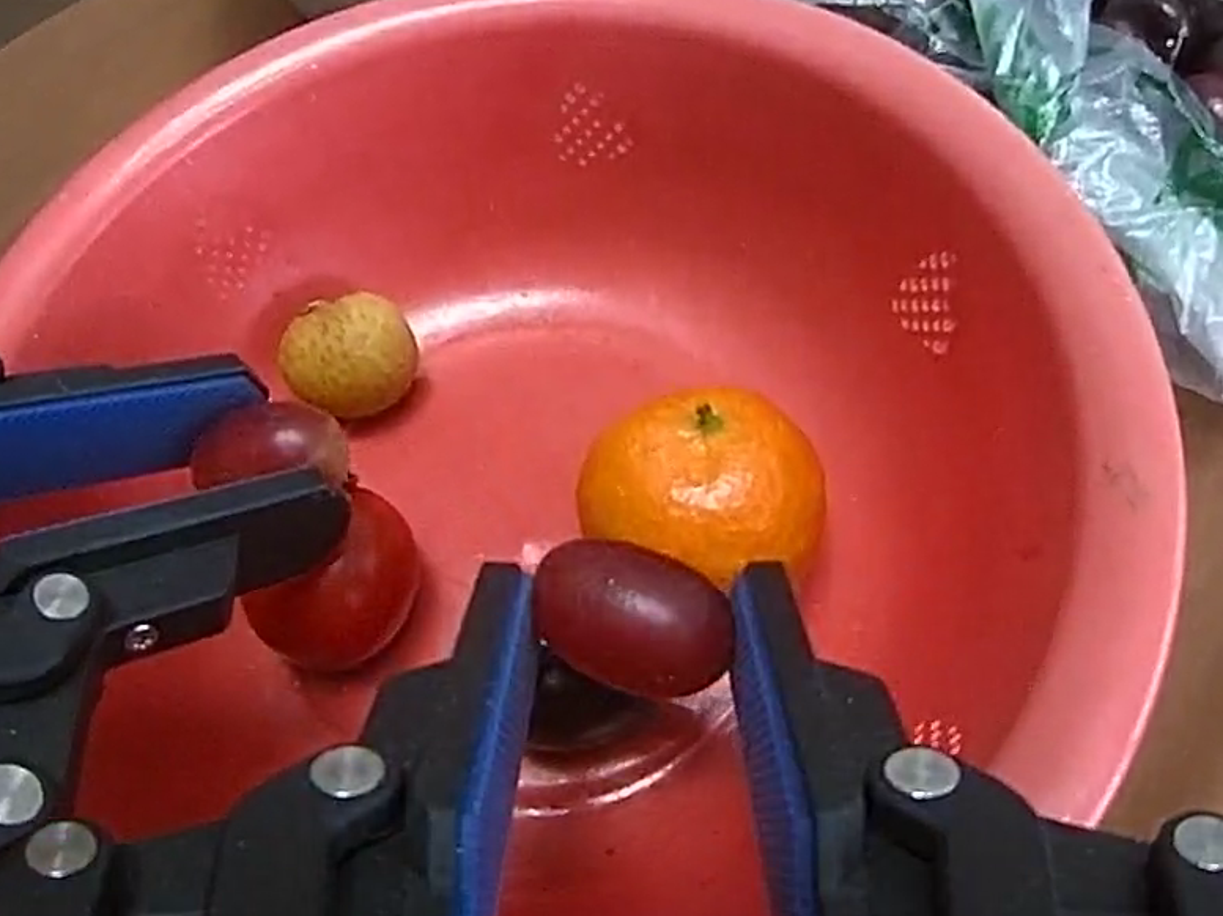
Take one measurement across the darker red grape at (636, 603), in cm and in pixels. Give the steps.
Actual span ≈ 1.6 cm
Endpoints: (604, 687), (656, 554)
Span in the image = sqrt((656 - 604)^2 + (687 - 554)^2) = 143 px
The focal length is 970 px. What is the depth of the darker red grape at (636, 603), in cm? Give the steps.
Depth = focal length * actual span / span in the image = 970 * 1.6 / 143 = 10.9 cm
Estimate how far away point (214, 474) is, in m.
0.131
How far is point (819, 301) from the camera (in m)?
0.167
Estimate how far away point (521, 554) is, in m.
0.159
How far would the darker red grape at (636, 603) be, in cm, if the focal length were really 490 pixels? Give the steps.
Depth = focal length * actual span / span in the image = 490 * 1.6 / 143 = 5.5 cm
